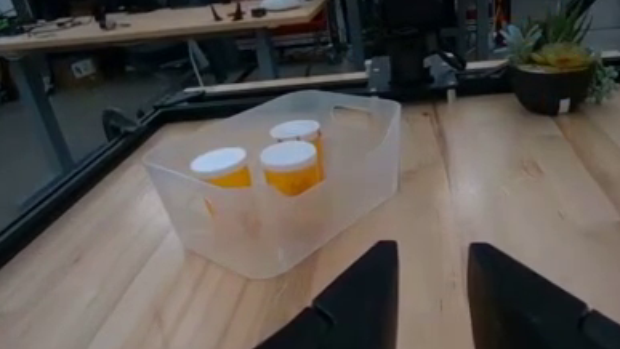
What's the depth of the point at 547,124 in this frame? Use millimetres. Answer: Close to 589 mm.
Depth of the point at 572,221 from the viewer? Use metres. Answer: I'd say 0.399 m.
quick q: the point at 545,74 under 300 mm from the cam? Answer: No.
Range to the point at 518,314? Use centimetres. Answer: About 7.1 cm.
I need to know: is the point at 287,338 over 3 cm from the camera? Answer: Yes.
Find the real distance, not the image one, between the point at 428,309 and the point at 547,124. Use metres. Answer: I'd say 0.357 m.
